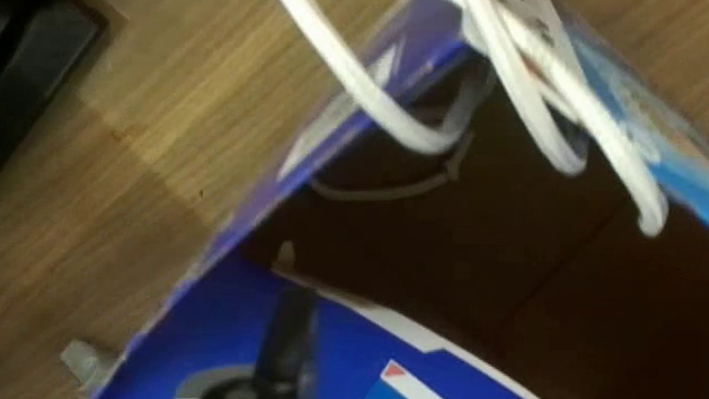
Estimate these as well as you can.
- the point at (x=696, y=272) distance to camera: 44.8 cm
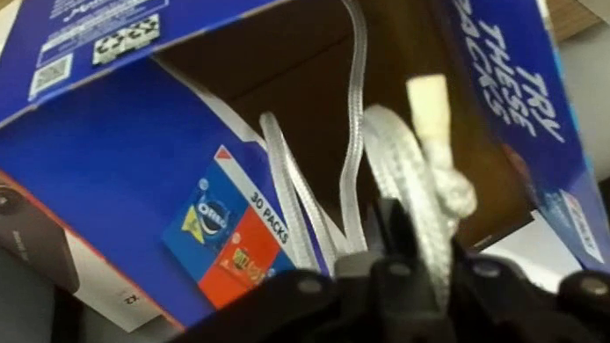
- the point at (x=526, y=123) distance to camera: 26.9 cm
